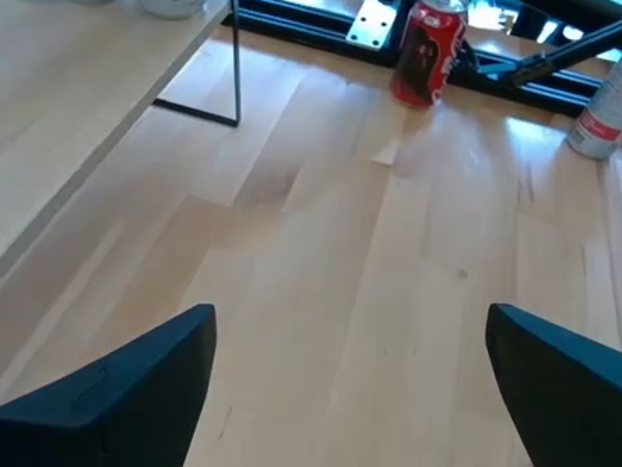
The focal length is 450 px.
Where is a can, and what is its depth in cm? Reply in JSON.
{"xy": [438, 14], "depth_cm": 47.6}
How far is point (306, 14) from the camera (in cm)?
64.6
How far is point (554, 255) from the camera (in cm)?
45.1
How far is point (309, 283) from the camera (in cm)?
40.3
